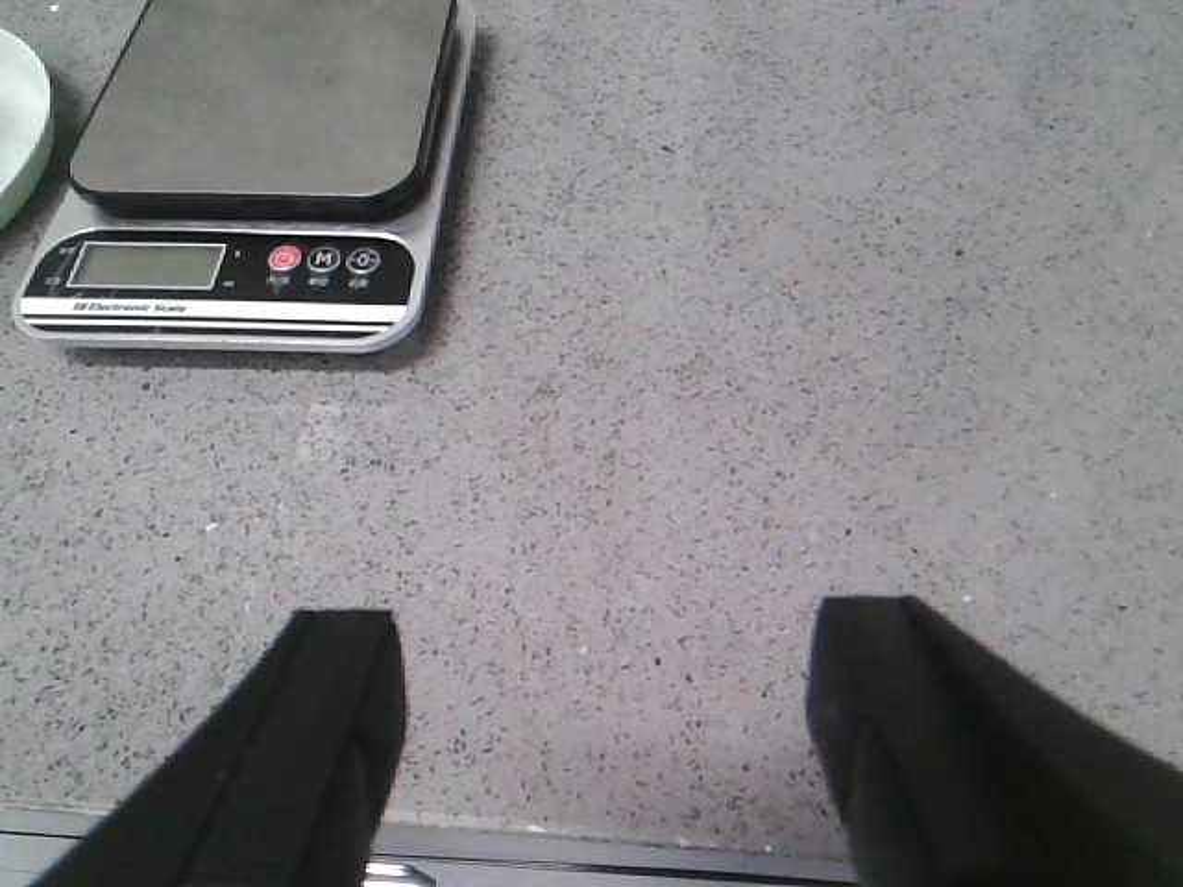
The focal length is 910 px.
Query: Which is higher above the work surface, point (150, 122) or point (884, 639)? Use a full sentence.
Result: The one that's higher is point (884, 639).
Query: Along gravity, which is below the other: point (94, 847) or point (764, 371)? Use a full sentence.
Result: The one that's lower is point (764, 371).
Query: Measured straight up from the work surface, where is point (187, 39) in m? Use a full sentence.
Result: Relative to the work surface, the height of point (187, 39) is 0.037m.
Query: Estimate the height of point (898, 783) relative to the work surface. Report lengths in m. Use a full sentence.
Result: Point (898, 783) is 0.183m above the work surface.
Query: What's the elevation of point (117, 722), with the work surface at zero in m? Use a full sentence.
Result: Measured up from the work surface, point (117, 722) is at 0.000m.
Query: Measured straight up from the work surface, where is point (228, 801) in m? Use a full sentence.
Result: Measured up from the work surface, point (228, 801) is at 0.192m.
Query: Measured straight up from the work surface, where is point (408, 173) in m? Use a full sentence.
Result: Relative to the work surface, the height of point (408, 173) is 0.036m.
